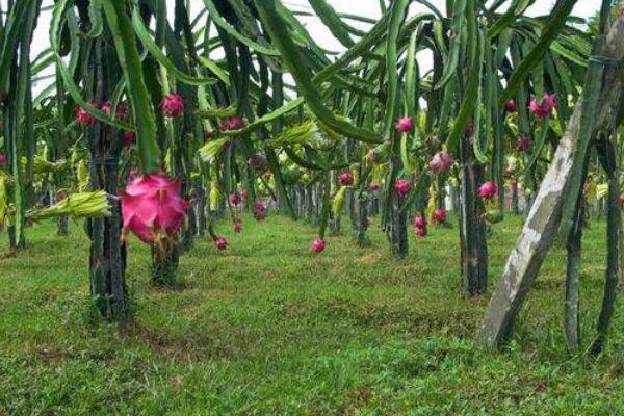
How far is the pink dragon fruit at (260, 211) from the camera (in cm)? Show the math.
Endpoints: (260, 199), (259, 220)
Physical size ≈ 9.9 cm
Apparent size = sqrt((260 - 259)^2 + (220 - 199)^2) = 21 px
Focal length ≈ 780 px
Distance from the camera = focal length * physical size / apparent size = 780 * 9.9 / 21 = 367.7 cm
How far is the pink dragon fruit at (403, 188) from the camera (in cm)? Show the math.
Endpoints: (402, 178), (403, 196)
Physical size ≈ 9.4 cm
Apparent size = sqrt((403 - 402)^2 + (196 - 178)^2) = 18 px
Distance from the camera = focal length * physical size / apparent size = 780 * 9.4 / 18 = 407.3 cm
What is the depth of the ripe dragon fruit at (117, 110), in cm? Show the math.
Endpoints: (100, 109), (126, 109)
Physical size ≈ 9.6 cm
Apparent size = 126 - 100 = 26 px
Distance from the camera = focal length * physical size / apparent size = 780 * 9.6 / 26 = 288.0 cm
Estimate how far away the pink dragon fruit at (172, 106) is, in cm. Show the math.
Endpoints: (172, 92), (172, 117)
Physical size ≈ 7.6 cm
Apparent size = 117 - 92 = 25 px
Distance from the camera = focal length * physical size / apparent size = 780 * 7.6 / 25 = 237.1 cm
